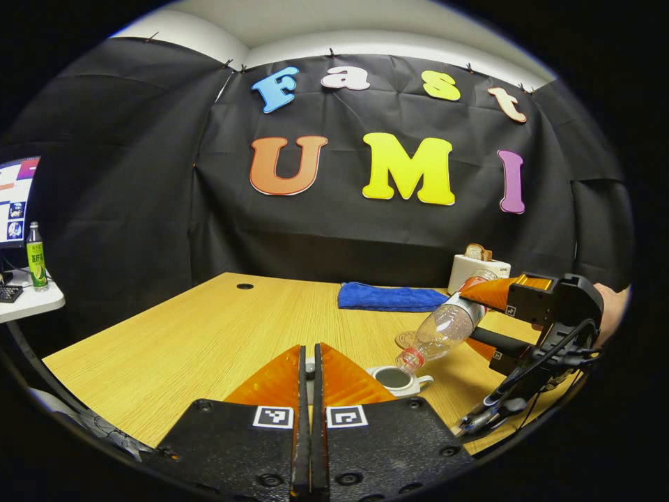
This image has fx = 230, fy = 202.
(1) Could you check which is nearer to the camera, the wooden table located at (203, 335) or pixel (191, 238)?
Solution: the wooden table located at (203, 335)
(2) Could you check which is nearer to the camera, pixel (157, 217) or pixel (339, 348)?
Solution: pixel (339, 348)
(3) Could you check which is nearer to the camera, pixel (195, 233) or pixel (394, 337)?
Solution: pixel (394, 337)
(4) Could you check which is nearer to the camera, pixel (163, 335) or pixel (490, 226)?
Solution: pixel (163, 335)
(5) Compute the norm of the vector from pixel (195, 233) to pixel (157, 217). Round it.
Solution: about 8 in
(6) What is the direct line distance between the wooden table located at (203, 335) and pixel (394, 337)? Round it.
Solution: about 14 in
